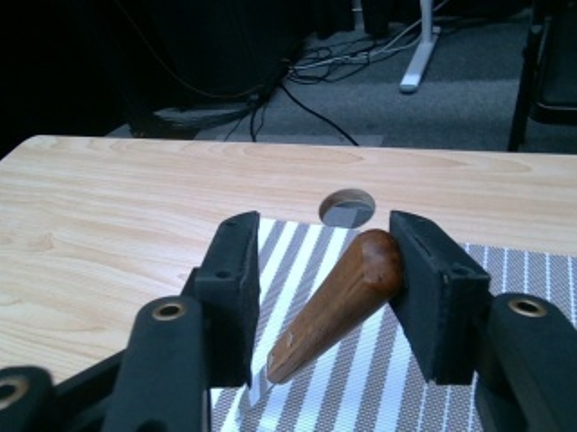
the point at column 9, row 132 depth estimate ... 1.30 meters
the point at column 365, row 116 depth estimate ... 1.52 meters
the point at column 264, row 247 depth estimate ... 0.34 meters
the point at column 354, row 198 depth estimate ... 0.36 meters
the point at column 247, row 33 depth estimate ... 1.51 meters
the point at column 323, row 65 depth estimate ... 1.86 meters
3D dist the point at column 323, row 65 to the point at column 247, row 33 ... 0.47 meters
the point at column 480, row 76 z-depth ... 1.51 meters
